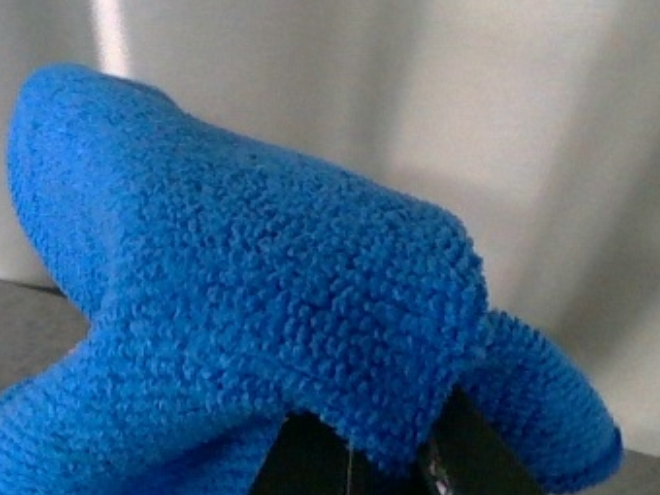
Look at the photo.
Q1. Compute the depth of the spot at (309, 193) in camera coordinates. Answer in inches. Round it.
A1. 4 in

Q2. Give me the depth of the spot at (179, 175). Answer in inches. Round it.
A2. 4 in

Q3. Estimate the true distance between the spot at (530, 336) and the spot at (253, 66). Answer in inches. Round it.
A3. 11 in

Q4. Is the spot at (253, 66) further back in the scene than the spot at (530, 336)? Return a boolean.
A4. true

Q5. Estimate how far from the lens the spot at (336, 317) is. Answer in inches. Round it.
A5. 3 in

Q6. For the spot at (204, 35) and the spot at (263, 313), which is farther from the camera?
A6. the spot at (204, 35)

